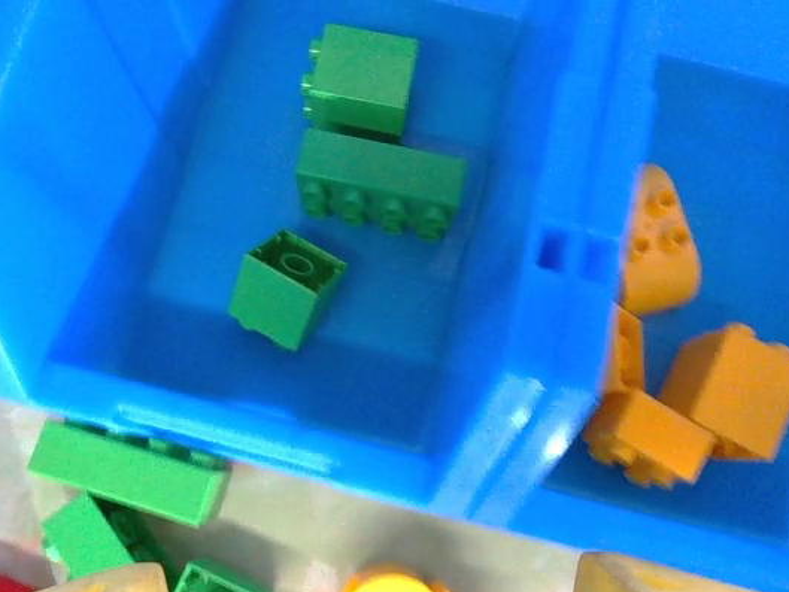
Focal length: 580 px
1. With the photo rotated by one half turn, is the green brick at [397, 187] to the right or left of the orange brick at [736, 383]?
right
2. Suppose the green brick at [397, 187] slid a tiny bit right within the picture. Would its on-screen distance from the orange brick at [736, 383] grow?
no
